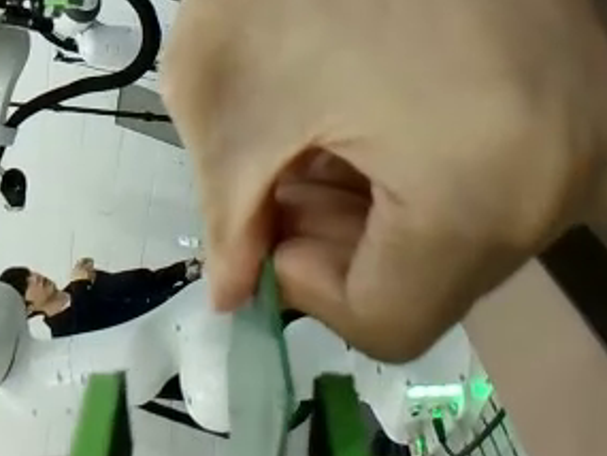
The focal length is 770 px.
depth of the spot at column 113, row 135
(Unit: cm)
About 317.8 cm.
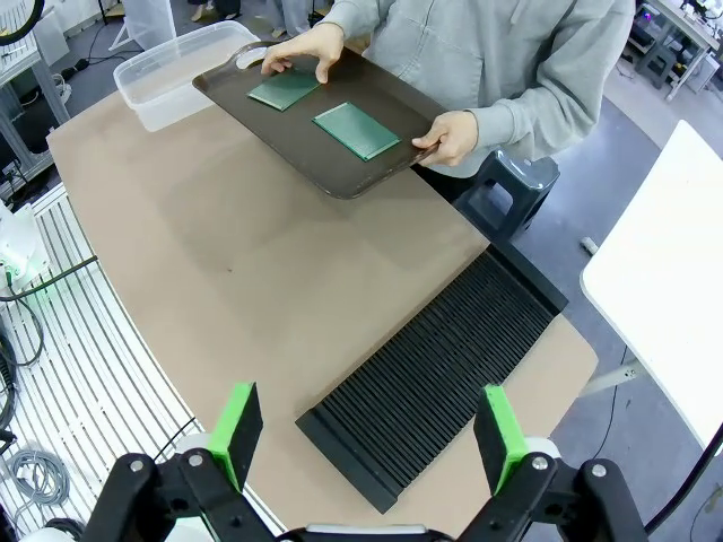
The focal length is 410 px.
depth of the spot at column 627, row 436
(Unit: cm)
About 146.7 cm.
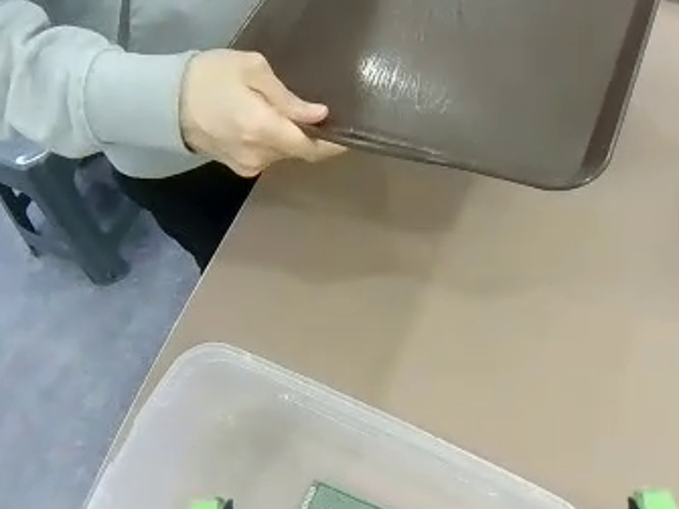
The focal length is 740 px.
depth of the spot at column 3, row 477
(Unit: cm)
About 148.1 cm.
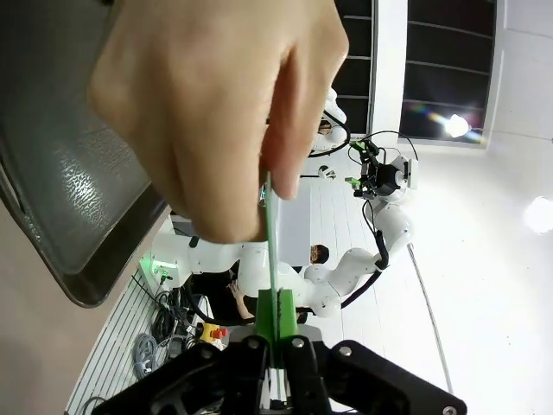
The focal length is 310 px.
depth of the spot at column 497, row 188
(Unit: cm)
About 405.6 cm.
